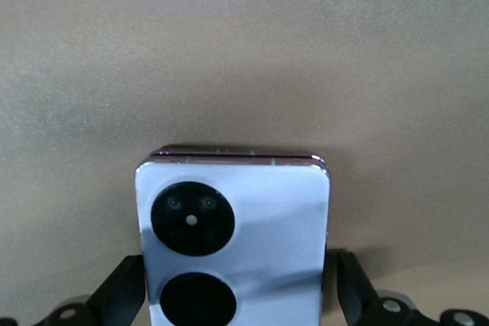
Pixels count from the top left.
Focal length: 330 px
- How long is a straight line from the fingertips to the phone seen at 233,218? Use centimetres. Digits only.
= 5.2
